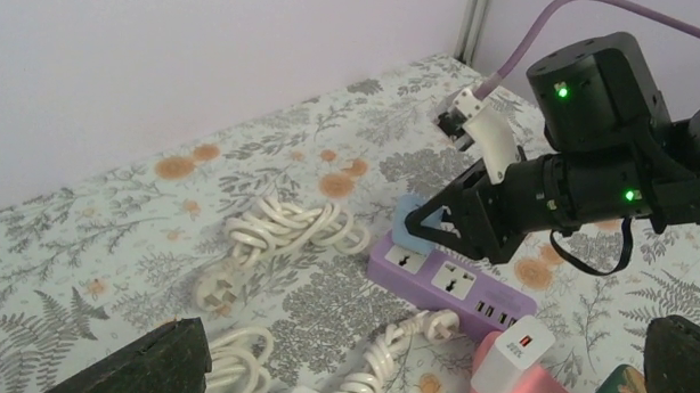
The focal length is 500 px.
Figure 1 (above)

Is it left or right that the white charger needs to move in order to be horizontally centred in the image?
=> left
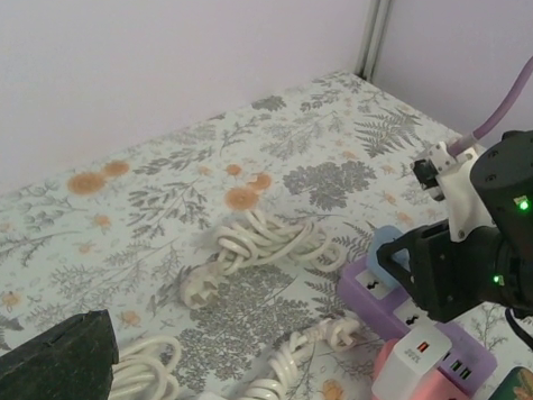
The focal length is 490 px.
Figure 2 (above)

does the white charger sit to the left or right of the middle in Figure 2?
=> right
